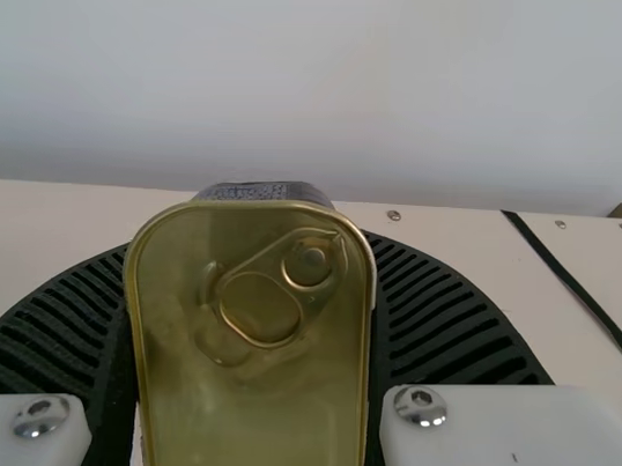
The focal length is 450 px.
Relative to the camera, the can seen at (257,369) sits at a depth of 10 cm.
The distance from the camera to the spot at pixel (364,97) is 42 cm.
Of the spot at pixel (594,320) and the spot at pixel (132,118), the one with the larger depth is the spot at pixel (594,320).
The spot at pixel (135,226) and the spot at pixel (253,100) differ in depth, and the closer of them is the spot at pixel (135,226).
Of the spot at pixel (46,271) and the spot at pixel (472,12), the camera is closer to the spot at pixel (46,271).
